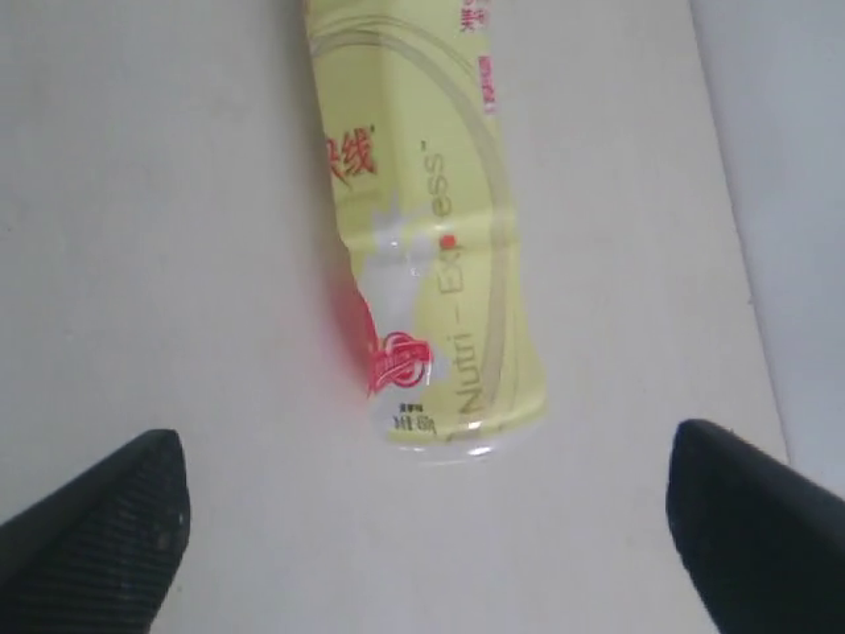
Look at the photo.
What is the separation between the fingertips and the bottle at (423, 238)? ~10.0 centimeters
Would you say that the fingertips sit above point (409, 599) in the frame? yes
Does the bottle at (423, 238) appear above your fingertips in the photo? yes
